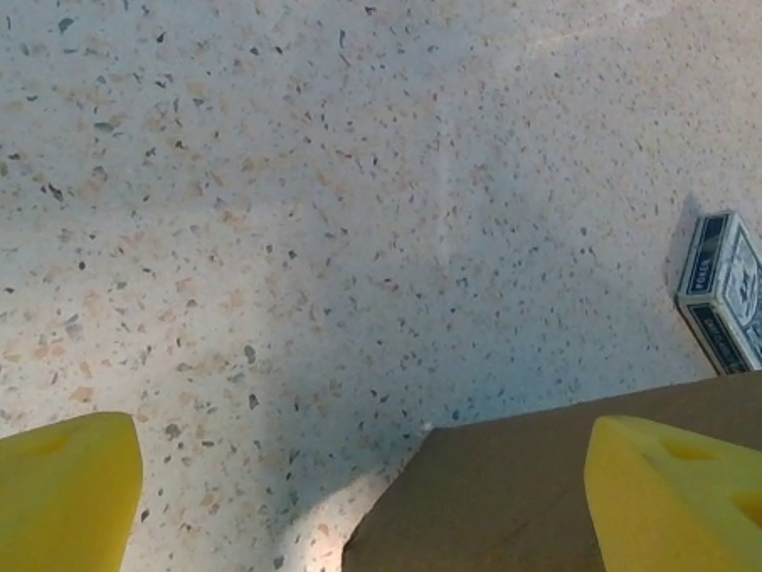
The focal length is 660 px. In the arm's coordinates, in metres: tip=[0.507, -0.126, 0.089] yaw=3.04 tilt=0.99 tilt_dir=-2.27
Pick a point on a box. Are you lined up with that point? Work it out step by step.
Box: pixel (522, 512)
Where the gripper would land if it went straight down: (149, 430)
Gap right in the image ≈ 0.062 m
Gap up in the image ≈ -0.017 m
Image right, in the arm's axes = (cos(yaw), sin(yaw)) = (cos(3.04), sin(3.04)) = (-0.995, 0.101)
Image up, in the arm's axes = (-sin(yaw), cos(yaw)) = (-0.101, -0.995)
Move = gap right × image right + gap up × image up = 0.062 × (-0.995, 0.101) + (-0.017) × (-0.101, -0.995) = (-0.060, 0.023) m
Goal = tip + move = (0.507, -0.126) + (-0.060, 0.023) = (0.447, -0.103) m
Distance to move = √((-0.060)² + 0.023²) = 0.064 m
Lined up (within 0.02 m)? 0.064 ≥ 0.02, so no
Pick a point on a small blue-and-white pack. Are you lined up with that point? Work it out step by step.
Small blue-and-white pack: pixel (735, 293)
Where the gripper would land if it went straight down: (149, 430)
Gap right in the image ≈ 0.289 m
Gap up in the image ≈ 0.059 m
Image right, in the arm's axes = (cos(yaw), sin(yaw)) = (cos(3.04), sin(3.04)) = (-0.995, 0.101)
Image up, in the arm's axes = (-sin(yaw), cos(yaw)) = (-0.101, -0.995)
Move = gap right × image right + gap up × image up = 0.289 × (-0.995, 0.101) + 0.059 × (-0.101, -0.995) = (-0.294, -0.030) m
Goal = tip + move = (0.507, -0.126) + (-0.294, -0.030) = (0.213, -0.156) m
Distance to move = √((-0.294)² + (-0.030)²) = 0.296 m
Lined up (within 0.02 m)? 0.296 ≥ 0.02, so no
